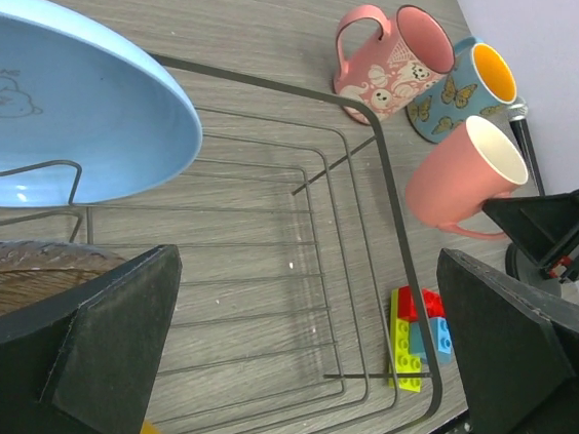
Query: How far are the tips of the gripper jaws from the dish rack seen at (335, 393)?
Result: 0.283 metres
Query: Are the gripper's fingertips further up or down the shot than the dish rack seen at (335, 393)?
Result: up
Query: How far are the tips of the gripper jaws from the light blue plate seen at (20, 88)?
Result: 0.178 metres
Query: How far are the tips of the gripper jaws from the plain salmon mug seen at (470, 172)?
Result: 0.299 metres
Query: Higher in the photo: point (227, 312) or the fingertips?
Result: the fingertips
